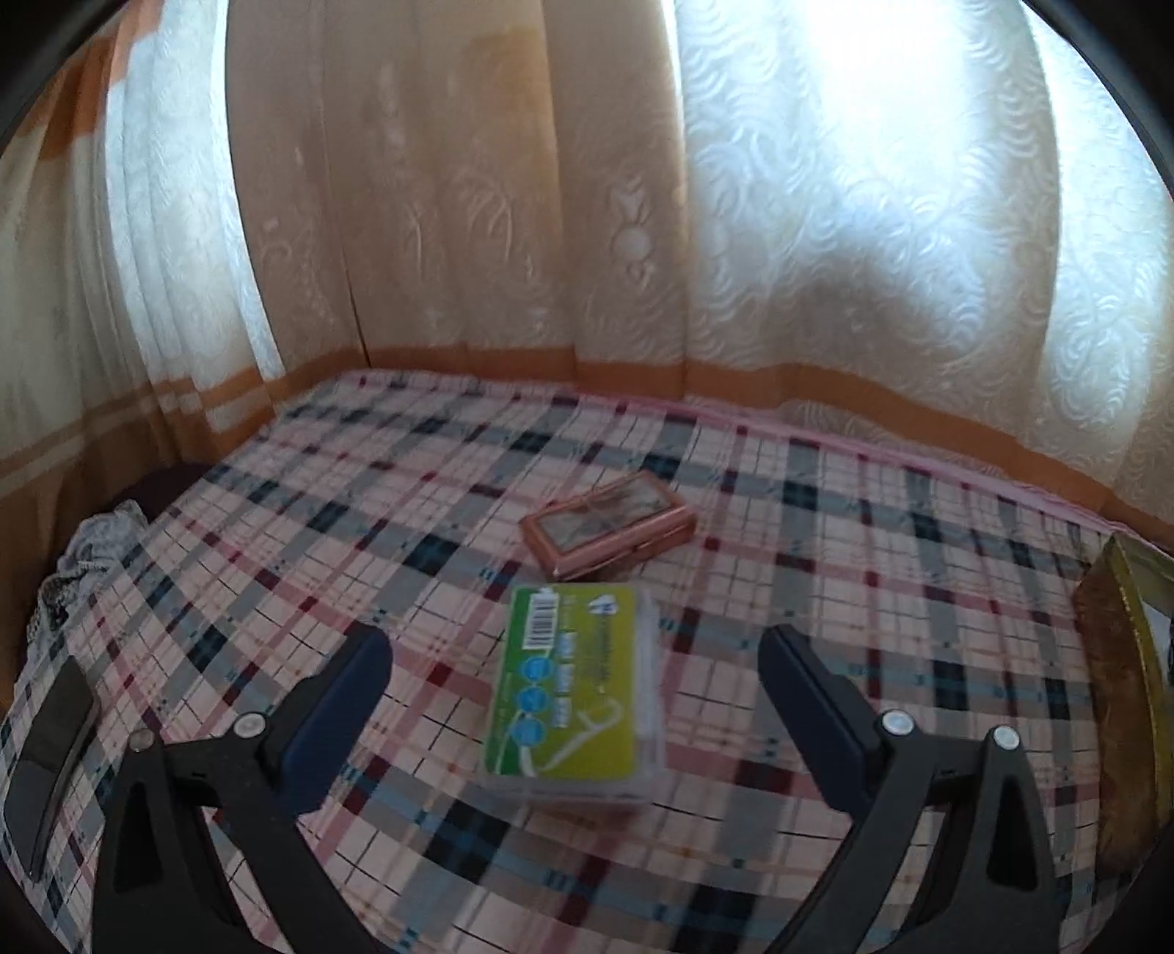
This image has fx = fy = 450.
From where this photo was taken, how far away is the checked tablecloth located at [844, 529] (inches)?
8.2 inches.
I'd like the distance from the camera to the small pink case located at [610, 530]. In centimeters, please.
19.6 centimeters.
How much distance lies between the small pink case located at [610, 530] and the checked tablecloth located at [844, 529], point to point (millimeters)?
130 millimeters.
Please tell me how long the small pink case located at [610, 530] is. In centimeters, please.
7.5 centimeters.
